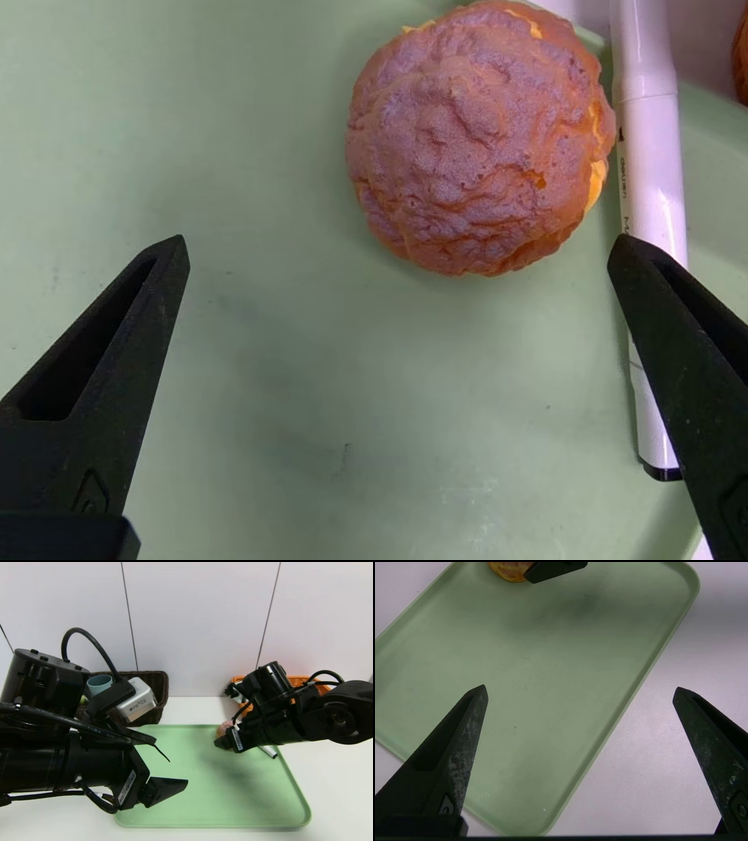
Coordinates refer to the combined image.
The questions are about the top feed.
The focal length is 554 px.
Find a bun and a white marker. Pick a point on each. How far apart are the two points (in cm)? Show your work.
Bun: pixel (477, 137), depth ≈ 12.2 cm
White marker: pixel (647, 180), depth ≈ 15.8 cm
Offset in the image plane ≈ 5.8 cm
Depth offset = 15.8 − 12.2 = 3.6 cm
Total distance = √(offset in the image plane² + depth offset²) = √(5.8² + 3.6²) = 6.8 cm
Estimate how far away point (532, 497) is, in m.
0.18
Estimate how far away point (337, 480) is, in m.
0.18
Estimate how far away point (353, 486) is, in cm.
18.1
